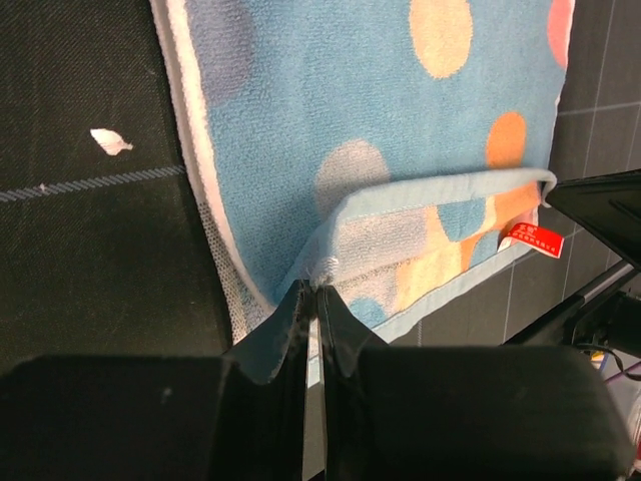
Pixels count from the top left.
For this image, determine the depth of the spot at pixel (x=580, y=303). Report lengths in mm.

Roughly 403 mm from the viewpoint.

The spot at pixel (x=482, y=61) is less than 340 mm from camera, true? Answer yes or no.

yes

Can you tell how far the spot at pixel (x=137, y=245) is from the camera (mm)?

Around 134 mm.

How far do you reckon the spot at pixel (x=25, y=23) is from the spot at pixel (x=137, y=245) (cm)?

About 6.8 cm.

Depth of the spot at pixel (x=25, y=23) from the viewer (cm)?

The depth is 10.4 cm.

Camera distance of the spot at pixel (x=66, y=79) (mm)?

Its depth is about 112 mm.

